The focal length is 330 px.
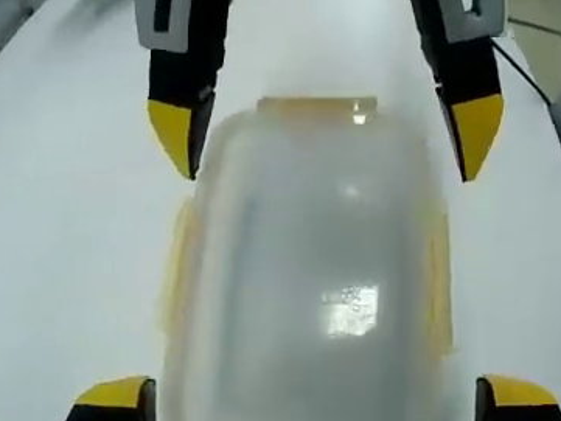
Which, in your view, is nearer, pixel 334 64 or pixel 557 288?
pixel 557 288

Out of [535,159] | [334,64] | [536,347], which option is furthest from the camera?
[334,64]

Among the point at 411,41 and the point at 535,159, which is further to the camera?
the point at 411,41

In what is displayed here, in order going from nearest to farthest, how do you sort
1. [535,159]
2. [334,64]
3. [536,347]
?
[536,347]
[535,159]
[334,64]

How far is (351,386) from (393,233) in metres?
0.10

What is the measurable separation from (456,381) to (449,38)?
0.569 ft

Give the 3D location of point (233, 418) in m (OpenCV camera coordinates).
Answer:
(-0.032, 0.121, 0.166)

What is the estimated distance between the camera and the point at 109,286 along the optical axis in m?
0.22

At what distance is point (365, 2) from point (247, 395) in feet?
1.28

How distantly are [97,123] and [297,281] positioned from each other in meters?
0.27

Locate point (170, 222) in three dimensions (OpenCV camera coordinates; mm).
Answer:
(-81, 8, 231)

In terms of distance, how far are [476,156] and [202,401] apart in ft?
0.65

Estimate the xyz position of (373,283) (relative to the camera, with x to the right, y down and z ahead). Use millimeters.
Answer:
(54, 43, 184)

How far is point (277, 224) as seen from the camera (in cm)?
21.3

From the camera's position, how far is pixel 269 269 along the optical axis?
0.20 meters

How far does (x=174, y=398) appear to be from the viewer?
0.18m

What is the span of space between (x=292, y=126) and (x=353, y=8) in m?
0.18

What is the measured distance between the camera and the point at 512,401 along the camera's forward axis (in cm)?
7.0

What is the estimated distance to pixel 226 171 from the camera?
0.785ft

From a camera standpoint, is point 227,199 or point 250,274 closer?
point 250,274

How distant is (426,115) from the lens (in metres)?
0.23

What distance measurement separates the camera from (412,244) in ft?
0.62

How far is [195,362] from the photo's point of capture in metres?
0.18
